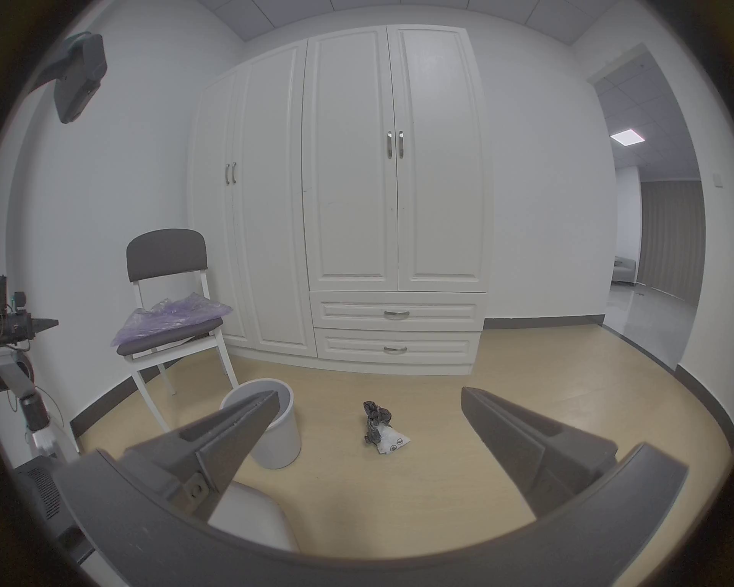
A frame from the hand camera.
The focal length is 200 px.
Input: Find the distance between point (377, 180) and the camera. Reply in plain English.
Output: Estimated at 720mm.
Input: is the camera less than 400mm away from point (293, 372)
Output: Nope.
Input: I'd like the distance from the camera to point (264, 348). Reply in plain English.
Output: 1041mm or so.
Input: Could you estimate how much farther point (445, 139) is from the camera than point (189, 337)? Reply in plain English.
Output: 131mm, approximately.
Input: From where this photo was taken, how far away is point (340, 314)? Reply in plain English.
Output: I'd estimate 903mm.
